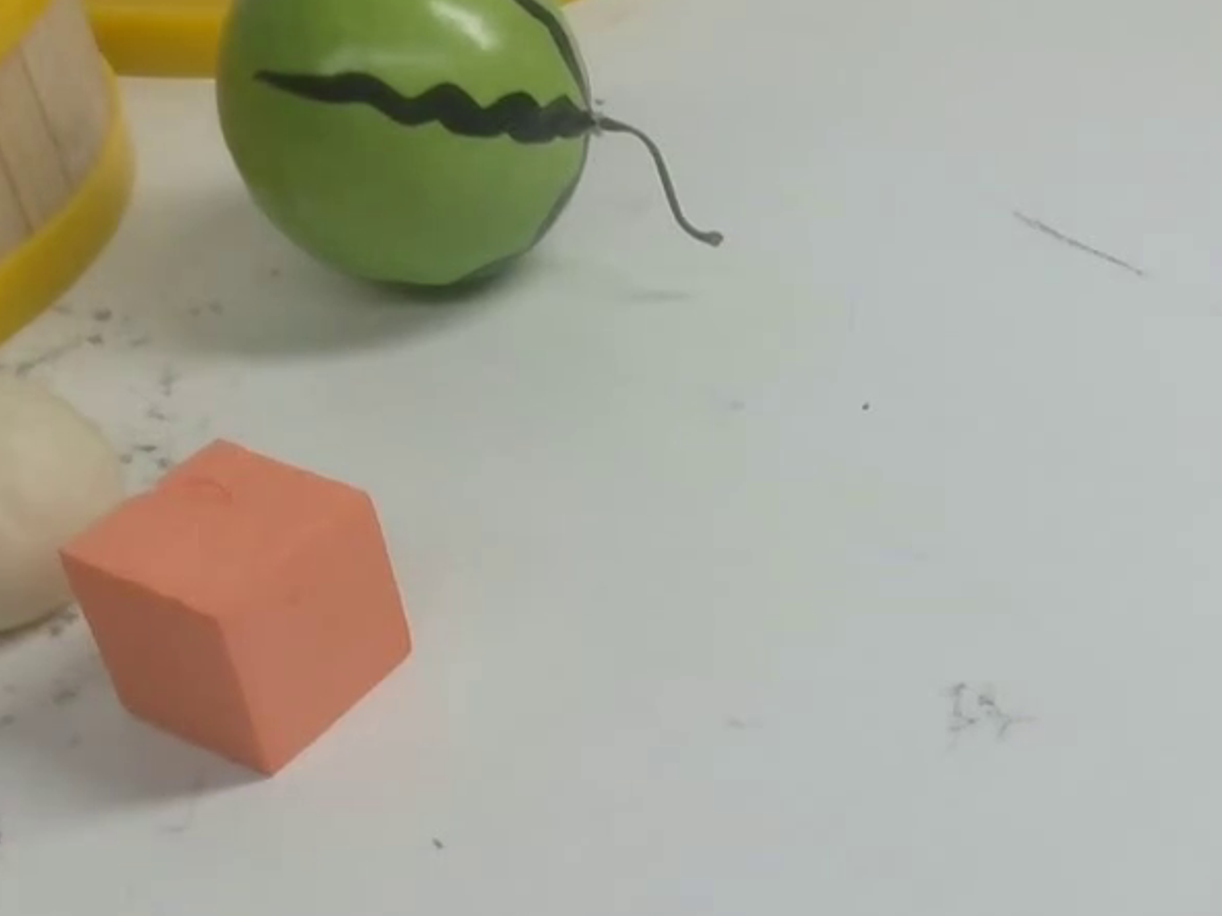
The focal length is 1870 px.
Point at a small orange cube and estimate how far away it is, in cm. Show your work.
Location: (228, 573)
Edges: (119, 694), (375, 513)
Span in the image = sqrt((375 - 119)^2 + (694 - 513)^2) = 314 px
Physical span: about 5.4 cm
Distance = focal length * physical span / span in the image = 1870 * 5.4 / 314 = 32.2 cm
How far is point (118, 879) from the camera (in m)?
0.295
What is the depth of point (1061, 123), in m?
0.460
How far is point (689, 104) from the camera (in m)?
0.478
